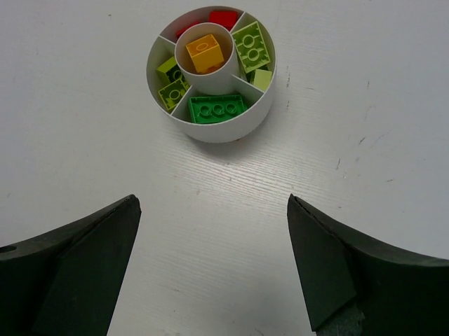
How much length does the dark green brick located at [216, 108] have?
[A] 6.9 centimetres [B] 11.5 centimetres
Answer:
[A] 6.9 centimetres
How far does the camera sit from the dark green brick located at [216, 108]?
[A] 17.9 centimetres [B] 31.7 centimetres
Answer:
[B] 31.7 centimetres
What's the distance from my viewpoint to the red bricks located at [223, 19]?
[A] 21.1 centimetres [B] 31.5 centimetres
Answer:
[B] 31.5 centimetres
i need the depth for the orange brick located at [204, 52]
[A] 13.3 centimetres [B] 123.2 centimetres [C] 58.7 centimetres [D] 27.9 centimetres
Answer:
[D] 27.9 centimetres
